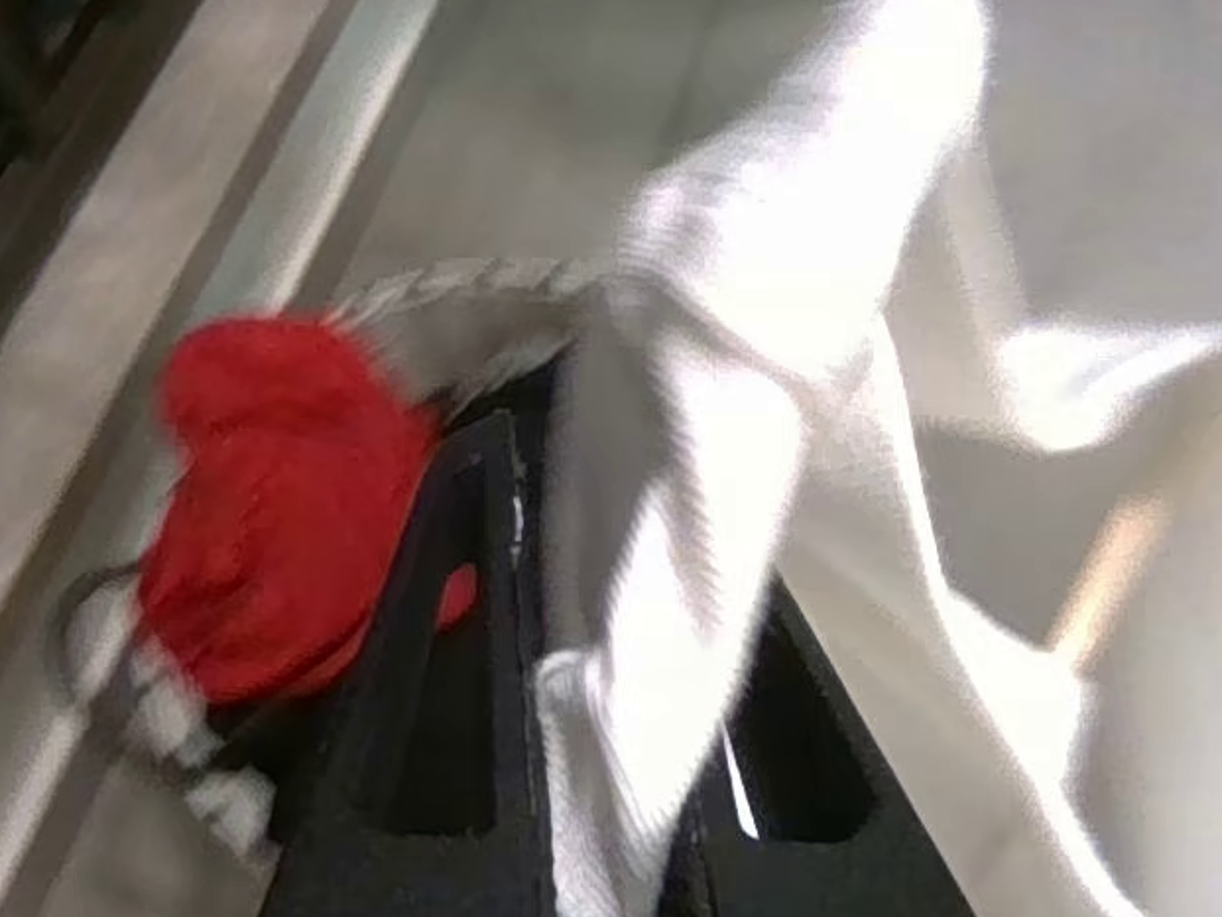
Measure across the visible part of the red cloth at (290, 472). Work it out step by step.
Actual size ≈ 20.2 cm
Endpoints: (265, 697), (308, 320)
Size in pixels = sqrt((308 - 265)^2 + (697 - 320)^2) = 379 px
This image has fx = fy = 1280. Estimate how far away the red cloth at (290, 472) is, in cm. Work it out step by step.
Distance = focal length * actual size / size in pixels = 1280 * 20.2 / 379 = 68.2 cm
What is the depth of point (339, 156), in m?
1.044
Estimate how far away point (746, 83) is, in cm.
123.8
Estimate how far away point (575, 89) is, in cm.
125.6
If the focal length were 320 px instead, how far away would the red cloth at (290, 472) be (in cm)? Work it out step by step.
Distance = focal length * actual size / size in pixels = 320 * 20.2 / 379 = 17.1 cm
